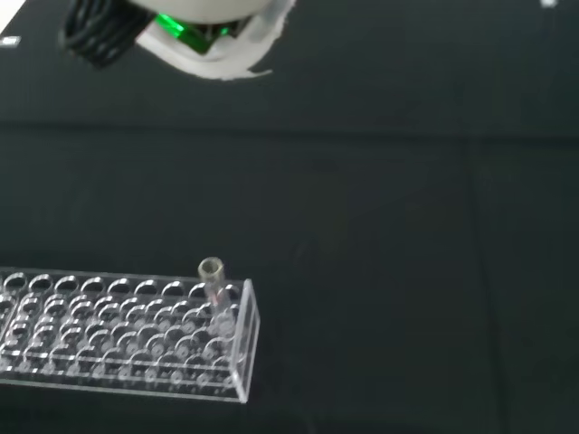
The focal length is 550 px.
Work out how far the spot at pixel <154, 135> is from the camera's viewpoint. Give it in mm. 694
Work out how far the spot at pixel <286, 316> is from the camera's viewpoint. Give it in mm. 525
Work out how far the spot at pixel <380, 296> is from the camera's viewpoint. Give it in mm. 534
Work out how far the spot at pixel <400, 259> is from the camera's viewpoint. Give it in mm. 558
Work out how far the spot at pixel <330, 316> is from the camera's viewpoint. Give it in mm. 523
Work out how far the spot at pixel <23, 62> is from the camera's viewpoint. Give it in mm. 801
